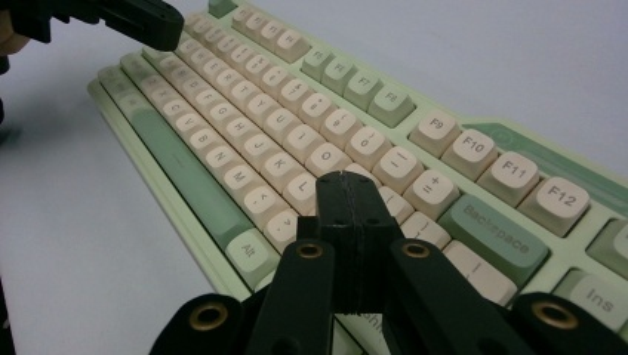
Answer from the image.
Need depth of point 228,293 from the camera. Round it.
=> roughly 13 cm
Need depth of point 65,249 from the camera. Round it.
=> roughly 19 cm
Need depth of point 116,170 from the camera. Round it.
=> roughly 22 cm
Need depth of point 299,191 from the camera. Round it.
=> roughly 15 cm
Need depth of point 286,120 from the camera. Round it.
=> roughly 18 cm
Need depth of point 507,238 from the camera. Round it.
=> roughly 12 cm
